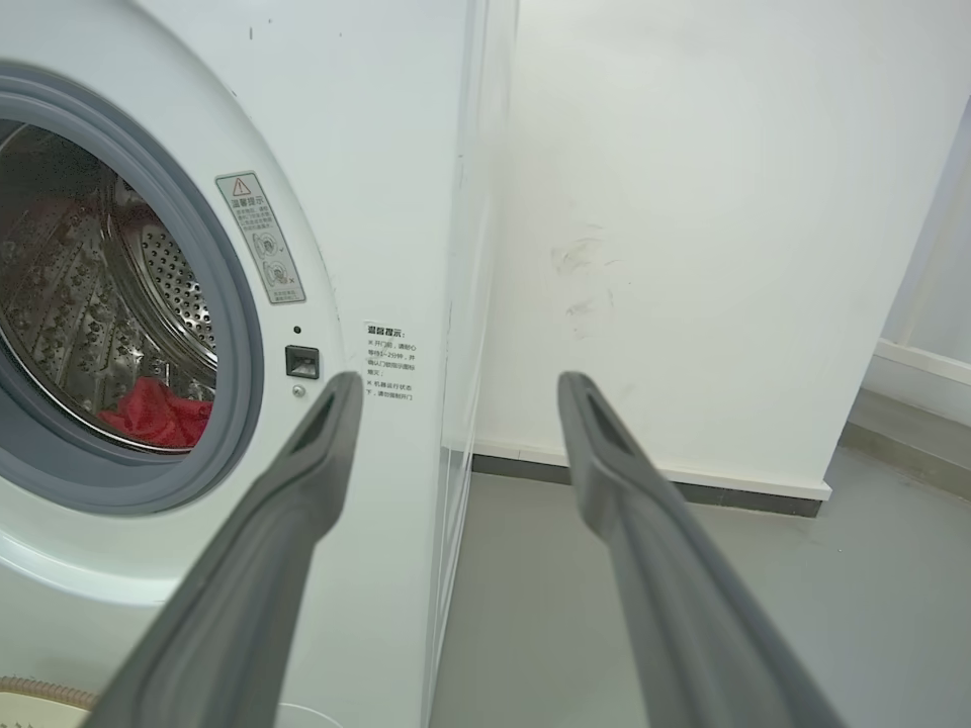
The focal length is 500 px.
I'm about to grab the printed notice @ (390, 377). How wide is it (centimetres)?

Approximately 3.2 cm.

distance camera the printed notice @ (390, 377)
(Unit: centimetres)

Close to 31.1 cm.

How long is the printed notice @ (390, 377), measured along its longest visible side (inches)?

1.8 in or so.

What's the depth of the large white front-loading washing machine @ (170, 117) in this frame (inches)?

11.3 in or so.

